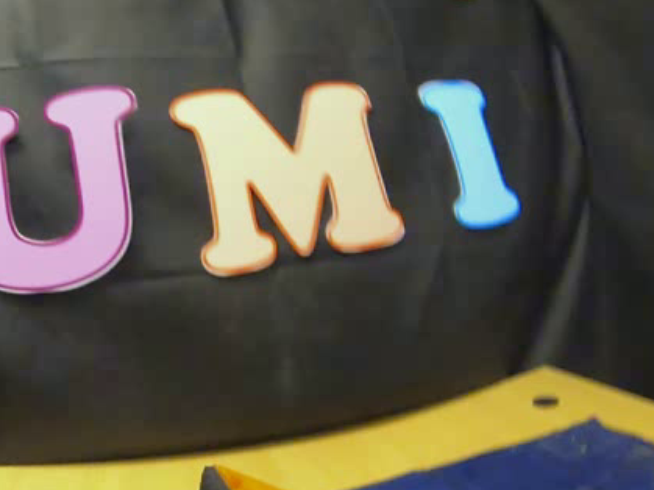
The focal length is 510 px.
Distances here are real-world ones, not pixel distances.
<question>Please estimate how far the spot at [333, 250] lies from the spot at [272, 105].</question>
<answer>265 millimetres</answer>
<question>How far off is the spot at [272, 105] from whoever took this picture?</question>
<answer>753 millimetres</answer>
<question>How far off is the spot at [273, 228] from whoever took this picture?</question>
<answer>741 millimetres</answer>
